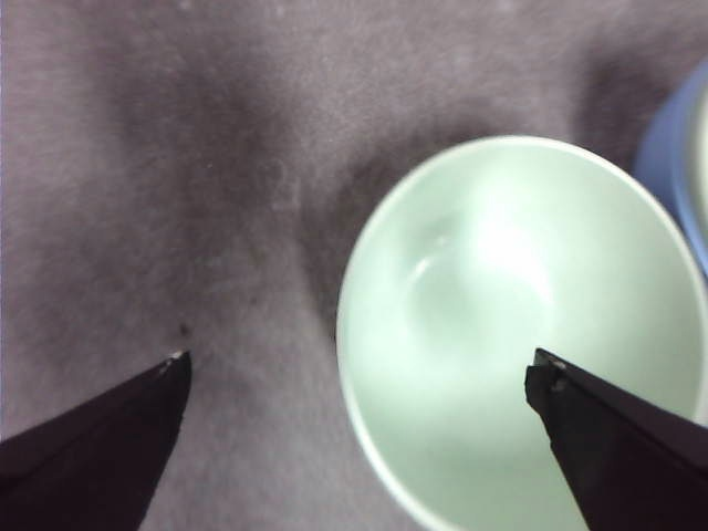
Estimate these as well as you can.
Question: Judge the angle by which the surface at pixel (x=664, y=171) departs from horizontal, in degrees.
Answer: around 72°

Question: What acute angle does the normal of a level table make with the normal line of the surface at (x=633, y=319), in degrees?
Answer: around 59°

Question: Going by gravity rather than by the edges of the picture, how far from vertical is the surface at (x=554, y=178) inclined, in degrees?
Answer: around 23°

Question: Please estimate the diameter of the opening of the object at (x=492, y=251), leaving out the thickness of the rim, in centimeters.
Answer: around 13.0 centimeters

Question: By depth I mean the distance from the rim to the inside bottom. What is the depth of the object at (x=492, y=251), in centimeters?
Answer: around 5.1 centimeters

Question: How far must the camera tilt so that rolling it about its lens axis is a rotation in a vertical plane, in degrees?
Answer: around 77°

